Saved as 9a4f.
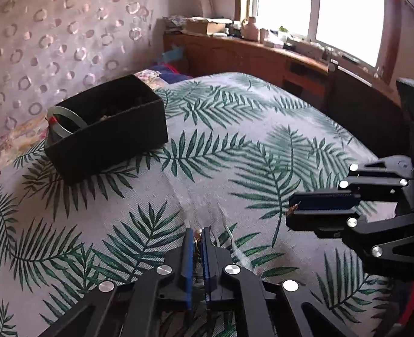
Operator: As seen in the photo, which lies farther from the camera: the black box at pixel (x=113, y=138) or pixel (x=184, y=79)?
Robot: The farther one is pixel (x=184, y=79).
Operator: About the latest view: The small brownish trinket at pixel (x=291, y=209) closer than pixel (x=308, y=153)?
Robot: yes
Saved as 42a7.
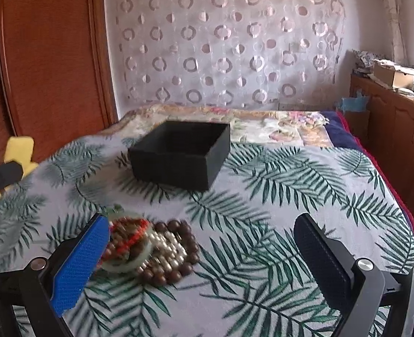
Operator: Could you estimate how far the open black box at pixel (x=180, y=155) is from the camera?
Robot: Its depth is about 29.9 centimeters.
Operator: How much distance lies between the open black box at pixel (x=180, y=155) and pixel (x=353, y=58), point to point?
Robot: Close to 224.9 centimeters.
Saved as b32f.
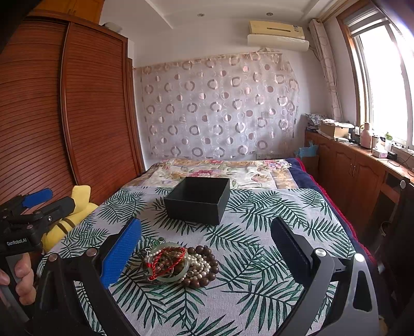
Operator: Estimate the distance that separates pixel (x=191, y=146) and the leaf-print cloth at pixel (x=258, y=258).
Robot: Close to 214.3 centimeters.
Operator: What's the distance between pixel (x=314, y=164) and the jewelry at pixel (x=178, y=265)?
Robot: Close to 192.9 centimeters.
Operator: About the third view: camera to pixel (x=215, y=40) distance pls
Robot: I'd say 164.2 centimeters.
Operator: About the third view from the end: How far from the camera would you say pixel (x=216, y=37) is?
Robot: Roughly 134.0 centimeters.
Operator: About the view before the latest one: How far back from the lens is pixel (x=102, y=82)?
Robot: Maybe 132.2 centimeters.
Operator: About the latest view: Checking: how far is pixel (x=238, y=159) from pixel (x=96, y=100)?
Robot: Around 189.7 centimeters.
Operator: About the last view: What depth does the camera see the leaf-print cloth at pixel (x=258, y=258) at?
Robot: Roughly 23.5 centimeters from the viewpoint.
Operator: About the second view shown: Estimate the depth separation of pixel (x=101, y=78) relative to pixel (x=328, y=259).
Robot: Close to 122.7 centimeters.
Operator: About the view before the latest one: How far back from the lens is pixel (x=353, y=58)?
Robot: About 167.2 centimeters from the camera.
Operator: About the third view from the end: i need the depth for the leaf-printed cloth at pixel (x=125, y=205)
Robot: 15.2 centimeters from the camera.
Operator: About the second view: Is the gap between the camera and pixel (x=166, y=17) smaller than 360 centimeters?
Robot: yes
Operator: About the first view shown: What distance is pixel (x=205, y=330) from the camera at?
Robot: It's roughly 8.7 centimeters from the lens.
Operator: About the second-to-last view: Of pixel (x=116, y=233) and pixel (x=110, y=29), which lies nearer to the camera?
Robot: Pixel (x=116, y=233) is nearer the lens.
